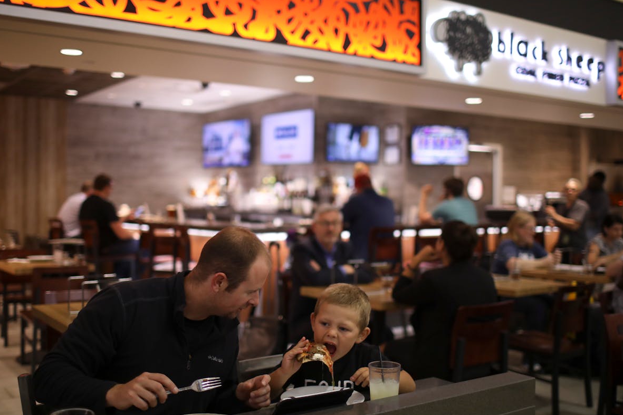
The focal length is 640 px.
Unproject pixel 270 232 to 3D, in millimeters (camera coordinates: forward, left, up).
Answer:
(7420, 478, -294)

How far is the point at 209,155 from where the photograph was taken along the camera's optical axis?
14.0 m

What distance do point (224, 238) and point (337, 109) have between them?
958 cm

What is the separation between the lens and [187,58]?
4.37 meters

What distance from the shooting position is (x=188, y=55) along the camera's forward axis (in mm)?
4230

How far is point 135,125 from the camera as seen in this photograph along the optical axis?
1354cm

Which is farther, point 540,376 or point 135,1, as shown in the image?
point 540,376

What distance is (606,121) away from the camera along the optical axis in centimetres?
754

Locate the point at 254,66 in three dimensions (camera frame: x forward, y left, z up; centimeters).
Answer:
(462, 41, 101)

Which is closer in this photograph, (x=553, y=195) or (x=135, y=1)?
(x=135, y=1)

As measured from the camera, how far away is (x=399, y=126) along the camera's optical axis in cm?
1126

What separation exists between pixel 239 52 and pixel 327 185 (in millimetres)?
7030

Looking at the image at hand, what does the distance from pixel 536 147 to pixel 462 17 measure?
30.7 ft

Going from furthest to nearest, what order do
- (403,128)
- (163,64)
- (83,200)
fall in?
(403,128) → (83,200) → (163,64)

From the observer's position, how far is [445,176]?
39.4ft

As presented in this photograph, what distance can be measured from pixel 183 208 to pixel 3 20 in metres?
9.64

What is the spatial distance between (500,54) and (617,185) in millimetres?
10697

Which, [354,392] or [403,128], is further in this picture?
[403,128]

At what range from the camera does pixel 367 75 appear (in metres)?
4.90

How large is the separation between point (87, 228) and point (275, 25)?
4.49 metres

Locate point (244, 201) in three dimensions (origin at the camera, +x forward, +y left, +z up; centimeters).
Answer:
(1284, 135, 13)

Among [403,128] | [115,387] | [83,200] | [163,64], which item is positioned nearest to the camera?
[115,387]

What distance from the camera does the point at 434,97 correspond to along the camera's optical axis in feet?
19.7
